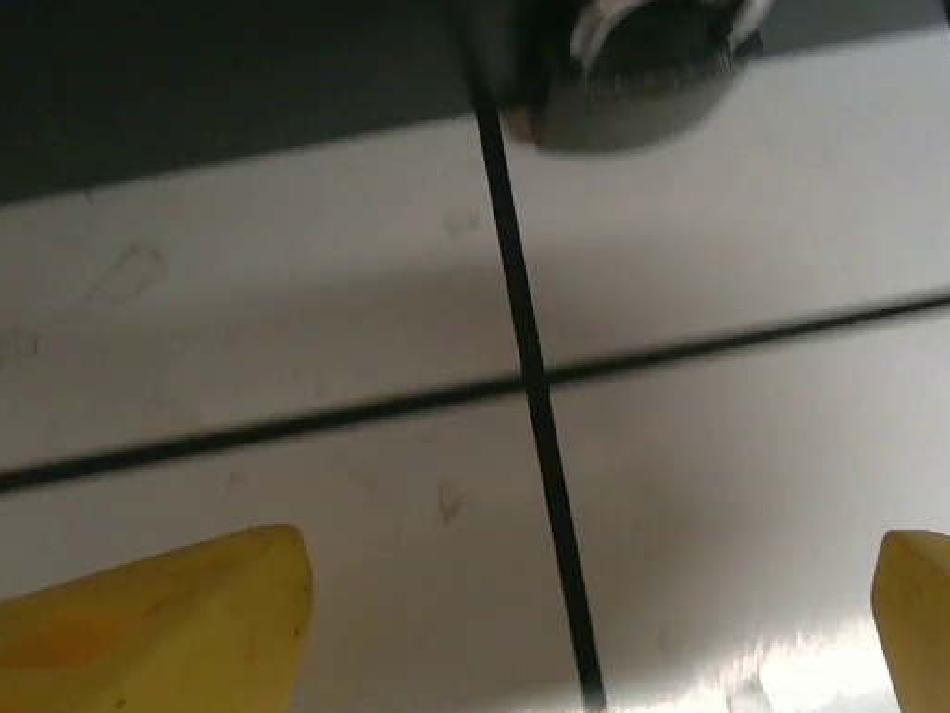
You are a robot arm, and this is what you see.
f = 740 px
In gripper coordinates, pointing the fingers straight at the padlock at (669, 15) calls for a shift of 1 centimeter right and 6 centimeters up.
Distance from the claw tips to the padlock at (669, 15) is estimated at 7 centimeters.
